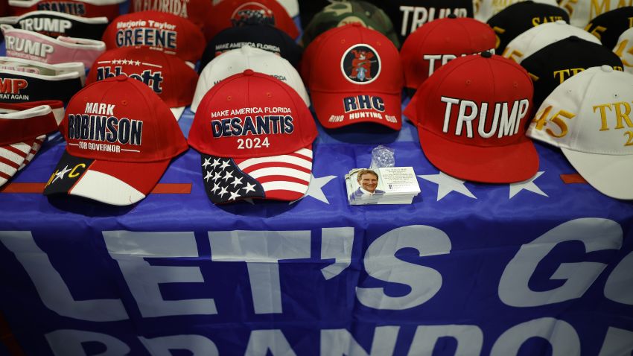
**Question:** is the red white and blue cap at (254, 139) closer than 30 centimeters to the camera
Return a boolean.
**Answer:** false

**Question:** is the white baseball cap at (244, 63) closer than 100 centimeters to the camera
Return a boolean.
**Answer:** true

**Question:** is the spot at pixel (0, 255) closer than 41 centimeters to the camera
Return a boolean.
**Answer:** false

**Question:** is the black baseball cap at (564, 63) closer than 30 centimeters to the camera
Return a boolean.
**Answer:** false

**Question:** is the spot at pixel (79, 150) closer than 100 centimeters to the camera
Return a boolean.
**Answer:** true

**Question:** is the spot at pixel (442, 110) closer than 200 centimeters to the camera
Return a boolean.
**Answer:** true

